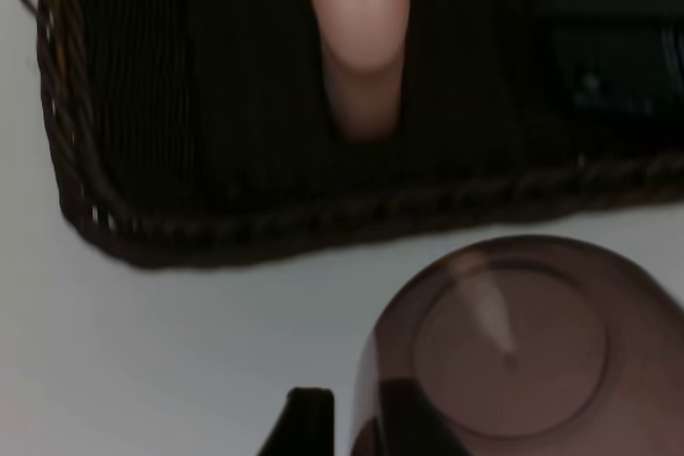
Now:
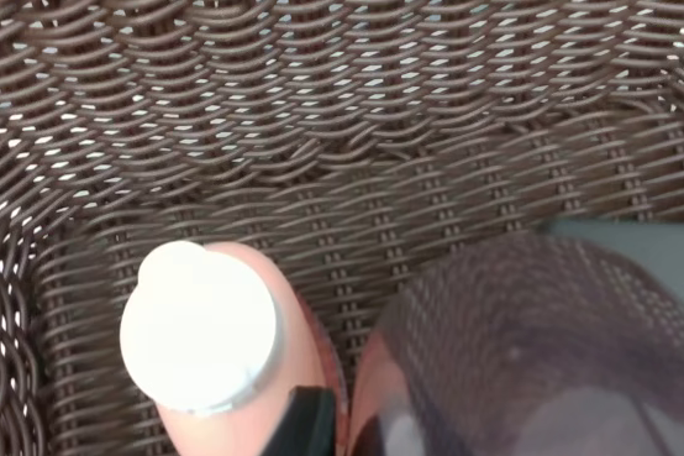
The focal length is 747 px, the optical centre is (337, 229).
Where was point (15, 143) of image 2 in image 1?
out of view
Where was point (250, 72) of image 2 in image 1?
out of view
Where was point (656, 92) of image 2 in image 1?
out of view
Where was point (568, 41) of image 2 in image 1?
out of view
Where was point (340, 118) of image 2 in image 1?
out of view
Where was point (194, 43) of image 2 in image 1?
out of view
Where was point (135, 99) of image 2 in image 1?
out of view
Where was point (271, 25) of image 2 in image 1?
out of view
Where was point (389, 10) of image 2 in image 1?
out of view
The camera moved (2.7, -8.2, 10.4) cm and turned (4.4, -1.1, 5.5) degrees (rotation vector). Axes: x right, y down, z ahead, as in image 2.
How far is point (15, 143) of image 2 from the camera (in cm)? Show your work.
In image 1: out of view, so can't triangulate
Estimated depth ≈ 22.6 cm
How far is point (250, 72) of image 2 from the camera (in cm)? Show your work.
In image 1: out of view, so can't triangulate
Estimated depth ≈ 22.3 cm
